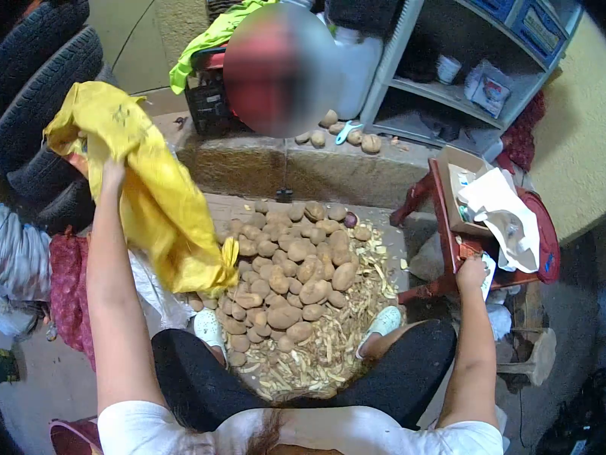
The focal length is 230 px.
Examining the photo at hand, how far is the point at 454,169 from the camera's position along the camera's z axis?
0.656m

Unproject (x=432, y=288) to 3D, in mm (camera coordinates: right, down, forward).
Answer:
(412, 192, 641)

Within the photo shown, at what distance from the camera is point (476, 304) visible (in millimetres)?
372

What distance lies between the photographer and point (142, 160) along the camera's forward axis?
40.5cm

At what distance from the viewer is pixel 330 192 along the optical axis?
98.4 cm

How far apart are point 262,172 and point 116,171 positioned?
0.572 m

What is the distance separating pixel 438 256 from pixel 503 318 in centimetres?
65.0

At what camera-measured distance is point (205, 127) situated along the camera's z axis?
2.242 ft

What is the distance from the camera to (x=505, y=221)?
50.6 cm

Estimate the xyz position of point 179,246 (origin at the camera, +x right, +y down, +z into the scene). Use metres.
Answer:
(-0.387, 0.059, 0.654)

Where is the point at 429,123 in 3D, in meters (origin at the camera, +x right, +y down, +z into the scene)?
(0.502, -0.415, 0.764)

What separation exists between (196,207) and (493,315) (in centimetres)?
143.9

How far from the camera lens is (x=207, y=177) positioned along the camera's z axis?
859 mm

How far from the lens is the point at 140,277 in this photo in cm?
62.9

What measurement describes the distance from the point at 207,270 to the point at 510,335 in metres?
1.593

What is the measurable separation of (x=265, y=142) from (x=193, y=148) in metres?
0.258

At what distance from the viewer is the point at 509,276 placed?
0.619 metres
